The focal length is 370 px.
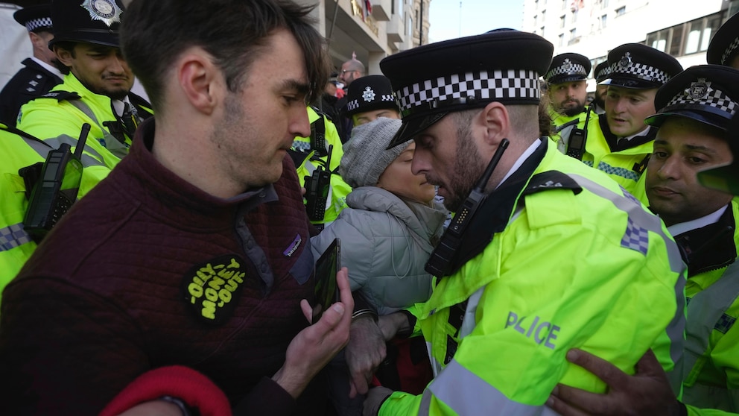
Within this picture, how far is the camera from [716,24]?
15836 millimetres

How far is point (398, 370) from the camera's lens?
72.4 inches

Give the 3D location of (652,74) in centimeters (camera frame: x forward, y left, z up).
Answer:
(328, -249, 117)

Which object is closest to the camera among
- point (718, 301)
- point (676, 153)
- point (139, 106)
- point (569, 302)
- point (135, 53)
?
point (569, 302)

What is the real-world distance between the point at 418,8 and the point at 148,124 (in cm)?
4962

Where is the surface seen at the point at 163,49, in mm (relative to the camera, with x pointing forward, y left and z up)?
(1118, 616, 474)

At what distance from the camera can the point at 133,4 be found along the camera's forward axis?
115 cm

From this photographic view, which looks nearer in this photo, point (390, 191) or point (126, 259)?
point (126, 259)

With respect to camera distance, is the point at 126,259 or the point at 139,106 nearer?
the point at 126,259

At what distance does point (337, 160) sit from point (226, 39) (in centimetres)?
296

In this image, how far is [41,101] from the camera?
2.28 m

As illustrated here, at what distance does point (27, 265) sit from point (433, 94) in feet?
4.49

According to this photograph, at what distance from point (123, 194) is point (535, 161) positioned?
1.34 m

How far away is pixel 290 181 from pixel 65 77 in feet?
6.72

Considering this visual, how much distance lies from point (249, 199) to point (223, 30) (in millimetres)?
534

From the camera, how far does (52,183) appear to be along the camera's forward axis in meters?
1.52

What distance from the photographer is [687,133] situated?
1.93m

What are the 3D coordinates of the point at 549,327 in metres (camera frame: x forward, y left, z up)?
(0.97, -0.47, -0.31)

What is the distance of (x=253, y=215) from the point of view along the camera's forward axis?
57.1 inches

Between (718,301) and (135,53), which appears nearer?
(135,53)

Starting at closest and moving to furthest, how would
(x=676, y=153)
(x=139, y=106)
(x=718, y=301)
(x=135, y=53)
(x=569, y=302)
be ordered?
(x=569, y=302) → (x=135, y=53) → (x=718, y=301) → (x=676, y=153) → (x=139, y=106)

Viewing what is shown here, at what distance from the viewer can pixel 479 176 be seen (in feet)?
4.57

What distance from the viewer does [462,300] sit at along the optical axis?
1.25m
